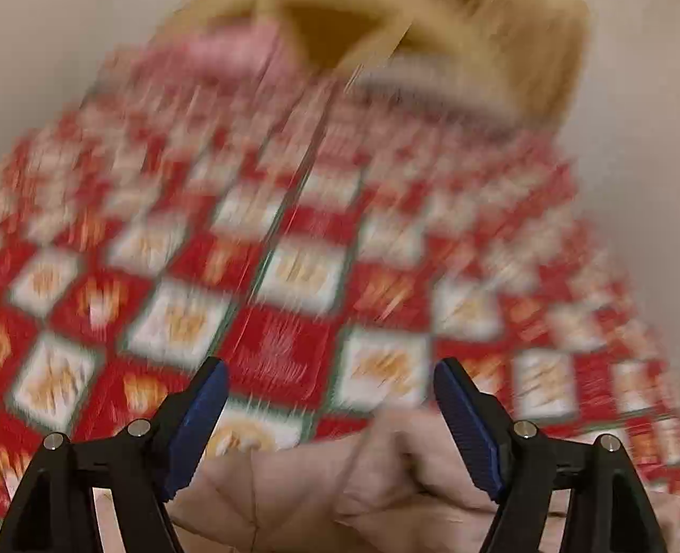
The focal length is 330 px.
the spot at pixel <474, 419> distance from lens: 8.0 cm
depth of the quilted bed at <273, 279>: 32.2 cm
